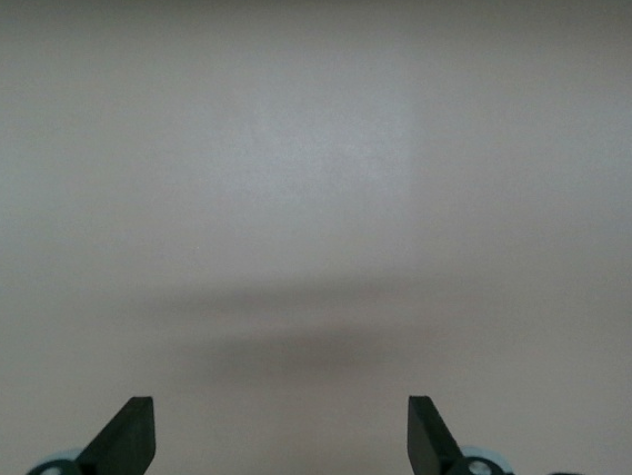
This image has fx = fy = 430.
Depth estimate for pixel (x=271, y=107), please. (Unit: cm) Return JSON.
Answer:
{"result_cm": 53.4}
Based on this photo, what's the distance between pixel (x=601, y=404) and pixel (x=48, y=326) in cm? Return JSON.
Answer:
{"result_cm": 73.3}
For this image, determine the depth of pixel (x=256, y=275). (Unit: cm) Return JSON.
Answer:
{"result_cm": 54.6}
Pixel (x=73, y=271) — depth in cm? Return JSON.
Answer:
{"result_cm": 53.8}
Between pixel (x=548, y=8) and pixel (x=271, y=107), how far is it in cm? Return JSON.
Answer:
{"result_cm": 36.5}
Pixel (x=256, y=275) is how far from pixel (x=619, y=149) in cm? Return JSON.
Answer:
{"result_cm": 49.0}
